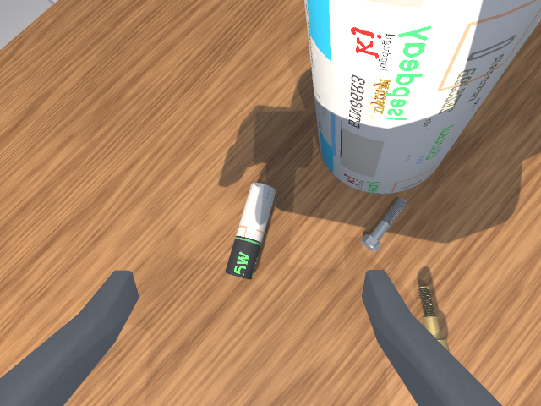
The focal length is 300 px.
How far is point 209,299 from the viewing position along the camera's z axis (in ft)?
0.533

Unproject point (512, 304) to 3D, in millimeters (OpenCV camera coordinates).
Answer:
(107, 45, 134)

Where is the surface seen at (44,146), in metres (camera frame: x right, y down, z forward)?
(-0.168, -0.042, 0.225)

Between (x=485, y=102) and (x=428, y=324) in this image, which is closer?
(x=428, y=324)

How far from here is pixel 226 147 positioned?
192 mm

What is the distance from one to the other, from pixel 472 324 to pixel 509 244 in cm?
4.2

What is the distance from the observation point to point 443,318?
138mm

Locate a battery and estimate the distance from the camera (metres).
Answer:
[250,231], 0.155 metres

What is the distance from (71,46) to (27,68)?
4.3 cm

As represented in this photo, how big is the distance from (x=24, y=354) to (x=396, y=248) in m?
0.215

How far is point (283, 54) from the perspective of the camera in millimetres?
208

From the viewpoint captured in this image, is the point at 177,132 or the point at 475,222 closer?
the point at 475,222

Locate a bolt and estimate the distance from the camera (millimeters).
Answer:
(383, 226), 150 millimeters

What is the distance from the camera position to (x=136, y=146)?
0.680ft

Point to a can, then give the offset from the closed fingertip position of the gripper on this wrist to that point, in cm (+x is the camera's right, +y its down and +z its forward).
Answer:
[405,79], offset (4.4, -6.4, -3.5)

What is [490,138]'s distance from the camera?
16.0 cm

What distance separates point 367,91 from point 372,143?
2.8 centimetres

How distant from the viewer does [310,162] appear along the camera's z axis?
0.177m

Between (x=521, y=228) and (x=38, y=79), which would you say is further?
(x=38, y=79)

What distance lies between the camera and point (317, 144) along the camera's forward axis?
180mm
